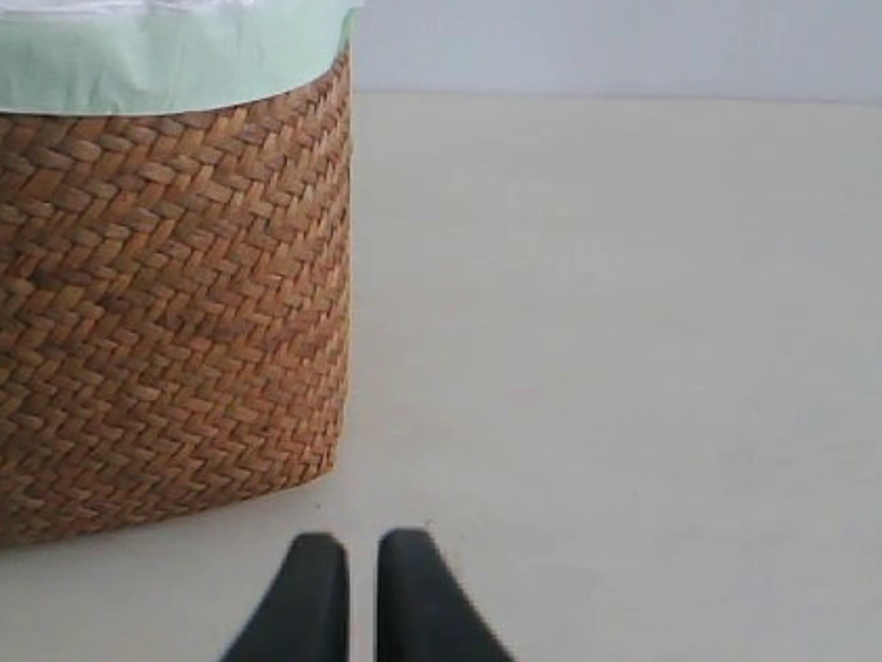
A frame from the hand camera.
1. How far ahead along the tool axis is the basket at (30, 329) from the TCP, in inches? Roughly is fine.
6
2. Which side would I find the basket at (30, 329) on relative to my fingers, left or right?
left
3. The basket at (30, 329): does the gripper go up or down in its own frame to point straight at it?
down
